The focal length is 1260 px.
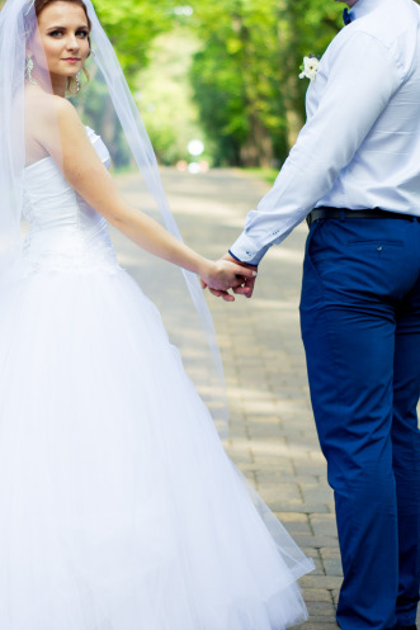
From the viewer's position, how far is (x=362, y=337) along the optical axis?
3929mm

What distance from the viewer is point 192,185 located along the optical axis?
38621 mm

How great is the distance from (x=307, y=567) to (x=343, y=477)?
63 centimetres

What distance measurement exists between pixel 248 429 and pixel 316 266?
3.76 metres

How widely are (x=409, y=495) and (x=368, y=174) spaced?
3.66ft

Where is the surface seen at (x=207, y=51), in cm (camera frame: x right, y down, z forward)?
(-12, -1277, 6054)

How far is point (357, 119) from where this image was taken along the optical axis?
382 cm

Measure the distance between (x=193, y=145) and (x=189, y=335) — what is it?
66782 mm

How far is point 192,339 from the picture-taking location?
10.6 m

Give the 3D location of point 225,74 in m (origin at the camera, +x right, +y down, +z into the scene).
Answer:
(0.73, -11.49, 59.72)

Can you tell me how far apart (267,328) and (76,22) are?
24.9 feet

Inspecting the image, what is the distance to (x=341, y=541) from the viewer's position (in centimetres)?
403

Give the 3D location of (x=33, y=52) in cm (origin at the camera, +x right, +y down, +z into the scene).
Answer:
(-59, -89, 421)

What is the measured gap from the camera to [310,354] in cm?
406

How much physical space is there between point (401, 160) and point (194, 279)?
963 millimetres

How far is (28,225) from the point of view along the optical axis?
4445mm

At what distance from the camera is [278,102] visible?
2109 inches

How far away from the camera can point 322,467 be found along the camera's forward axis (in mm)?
6813
